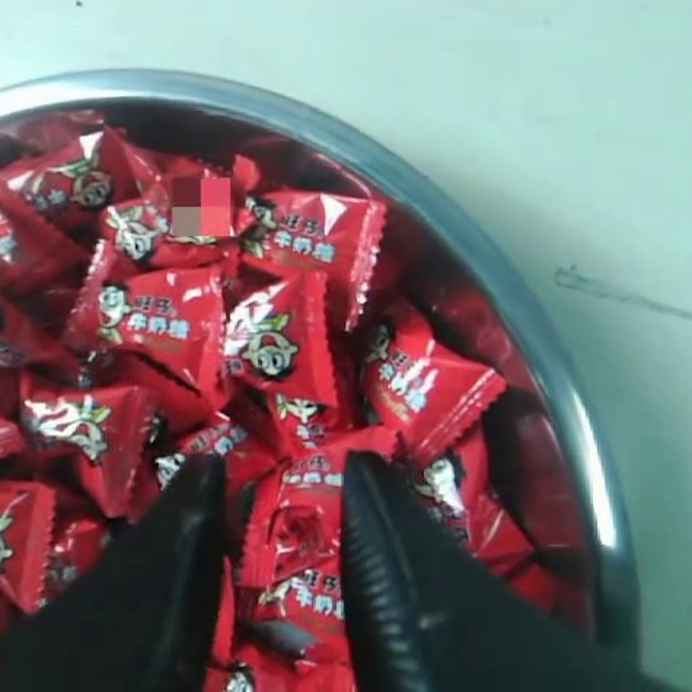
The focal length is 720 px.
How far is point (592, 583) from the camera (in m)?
0.139
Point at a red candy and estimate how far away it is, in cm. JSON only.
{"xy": [427, 392], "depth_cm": 16.4}
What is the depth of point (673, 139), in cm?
17.8
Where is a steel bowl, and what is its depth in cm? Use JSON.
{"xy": [554, 477], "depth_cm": 15.0}
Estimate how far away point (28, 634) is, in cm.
6.7
